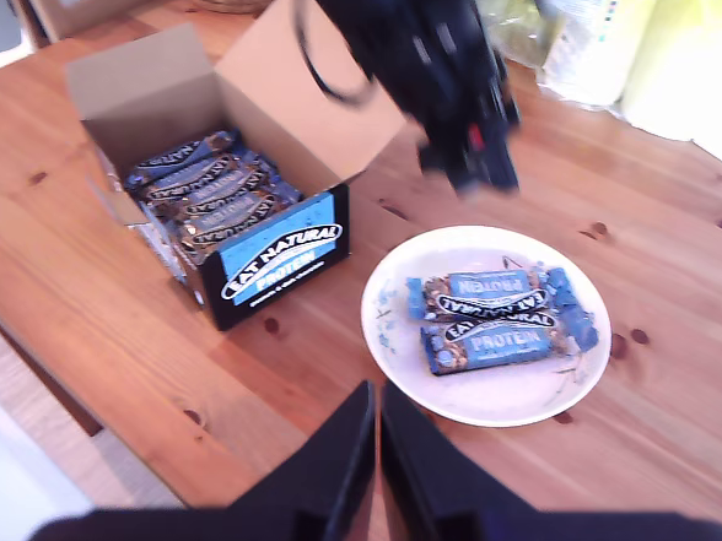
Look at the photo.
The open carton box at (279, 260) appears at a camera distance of 46 cm.
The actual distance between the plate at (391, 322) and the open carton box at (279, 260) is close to 11 cm.
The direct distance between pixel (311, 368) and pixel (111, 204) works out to 21 cm.
